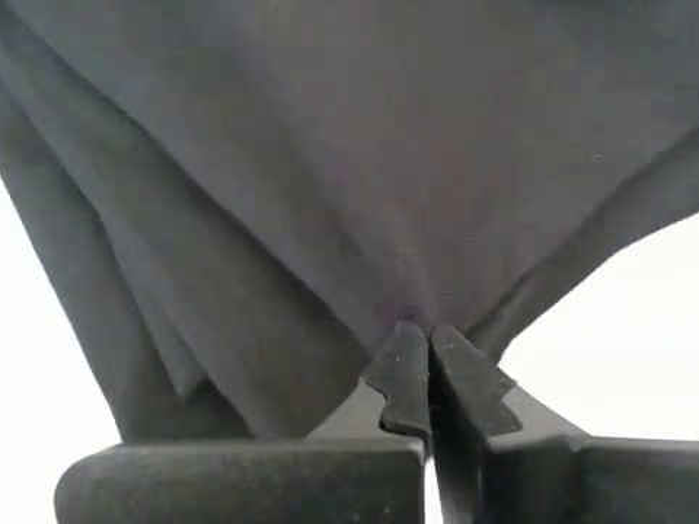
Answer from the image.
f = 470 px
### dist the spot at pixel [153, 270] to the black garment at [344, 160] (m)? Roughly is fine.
0.07 metres

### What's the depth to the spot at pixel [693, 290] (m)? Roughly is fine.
0.18 metres

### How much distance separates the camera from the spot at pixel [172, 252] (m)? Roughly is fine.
0.15 metres

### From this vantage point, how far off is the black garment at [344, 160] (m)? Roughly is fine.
0.15 metres

